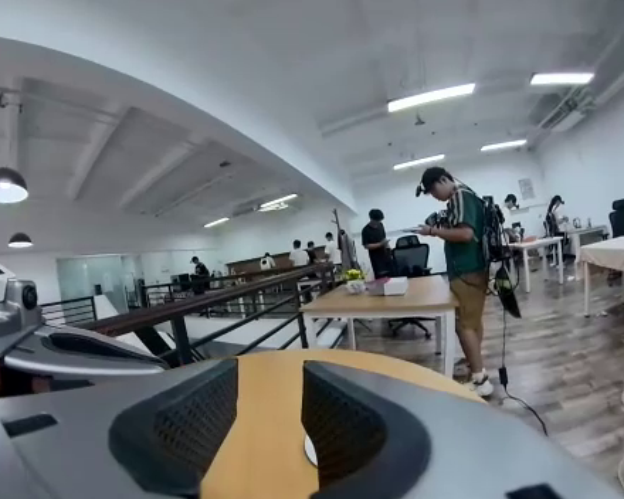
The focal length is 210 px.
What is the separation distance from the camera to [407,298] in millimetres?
1338

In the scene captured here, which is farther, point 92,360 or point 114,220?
point 114,220

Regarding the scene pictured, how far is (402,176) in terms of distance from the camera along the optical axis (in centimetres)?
614.3

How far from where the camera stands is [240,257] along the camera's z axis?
6.587 m

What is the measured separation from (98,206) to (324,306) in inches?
284.81

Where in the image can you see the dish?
(311, 448)

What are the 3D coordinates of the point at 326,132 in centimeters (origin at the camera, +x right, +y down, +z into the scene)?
(34.9, -230.5, 401.5)

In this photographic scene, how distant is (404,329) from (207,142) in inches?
178.26

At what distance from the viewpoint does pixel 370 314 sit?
1.269 metres

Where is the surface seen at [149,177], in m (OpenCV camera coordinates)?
(-3.822, -1.807, 4.123)

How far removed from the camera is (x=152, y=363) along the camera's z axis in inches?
4.30

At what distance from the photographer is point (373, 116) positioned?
145.53 inches

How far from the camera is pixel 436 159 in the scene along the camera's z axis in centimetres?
536.1

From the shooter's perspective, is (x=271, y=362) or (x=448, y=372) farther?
(x=448, y=372)

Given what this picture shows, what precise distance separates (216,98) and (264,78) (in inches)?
49.85

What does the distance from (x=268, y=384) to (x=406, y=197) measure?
21.503 feet

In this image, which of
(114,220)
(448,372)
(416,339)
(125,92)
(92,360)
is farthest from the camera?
(114,220)

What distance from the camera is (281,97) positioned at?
8.199 feet
